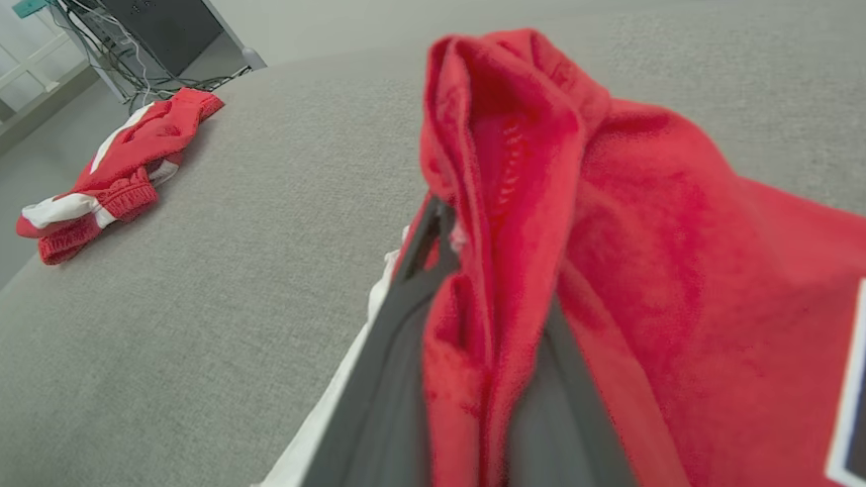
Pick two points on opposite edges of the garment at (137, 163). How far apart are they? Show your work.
True span ~ 22.2 cm
Edge pixels: (38, 249), (216, 96)
Apparent span = sqrt((216 - 38)**2 + (249 - 96)**2) = 235 px
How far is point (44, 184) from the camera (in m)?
1.858
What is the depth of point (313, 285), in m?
0.269
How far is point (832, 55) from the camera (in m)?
0.249
